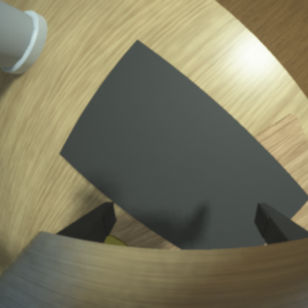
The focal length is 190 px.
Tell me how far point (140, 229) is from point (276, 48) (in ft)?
3.139

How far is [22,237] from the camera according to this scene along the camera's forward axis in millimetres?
282

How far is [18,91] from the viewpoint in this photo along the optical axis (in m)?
0.217

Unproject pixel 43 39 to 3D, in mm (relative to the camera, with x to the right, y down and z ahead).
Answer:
(-153, -145, 190)

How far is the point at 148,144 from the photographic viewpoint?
169 millimetres

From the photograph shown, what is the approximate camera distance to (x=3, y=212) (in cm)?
27.9

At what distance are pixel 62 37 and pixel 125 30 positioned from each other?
86mm

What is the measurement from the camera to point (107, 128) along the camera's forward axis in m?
0.173

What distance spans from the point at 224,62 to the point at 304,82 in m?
0.879

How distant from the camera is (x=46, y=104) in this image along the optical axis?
21.2 cm

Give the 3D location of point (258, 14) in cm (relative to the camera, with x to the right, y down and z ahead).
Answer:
(47.2, -69.9, 64.6)

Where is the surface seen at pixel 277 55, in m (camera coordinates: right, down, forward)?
(0.569, -0.479, 0.679)

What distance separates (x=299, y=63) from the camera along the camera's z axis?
65.9 cm

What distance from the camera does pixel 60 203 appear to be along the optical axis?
0.240 metres

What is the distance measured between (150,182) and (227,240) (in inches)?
4.12

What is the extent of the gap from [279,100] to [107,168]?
0.630ft

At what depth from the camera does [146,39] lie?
176mm

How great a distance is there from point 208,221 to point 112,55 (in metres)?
0.201
